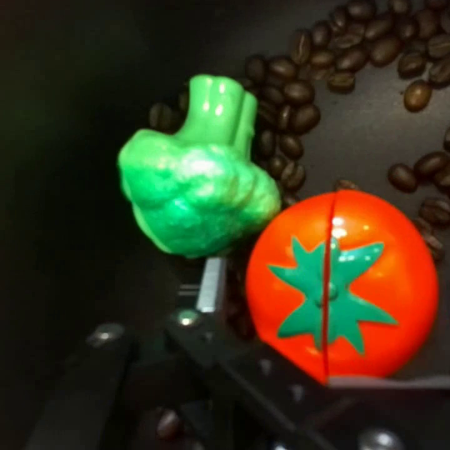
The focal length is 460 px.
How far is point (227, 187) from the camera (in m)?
0.150
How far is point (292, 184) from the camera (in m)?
0.181
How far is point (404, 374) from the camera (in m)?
0.167
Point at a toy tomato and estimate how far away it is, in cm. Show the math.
Location: (342, 283)
Opposite edges: (266, 228), (423, 342)
Size in pixels = sqrt((423 - 266)^2 + (342 - 228)^2) = 194 px
Actual size: about 6.1 cm
Distance = focal length * actual size / size in pixels = 460 * 6.1 / 194 = 14.5 cm
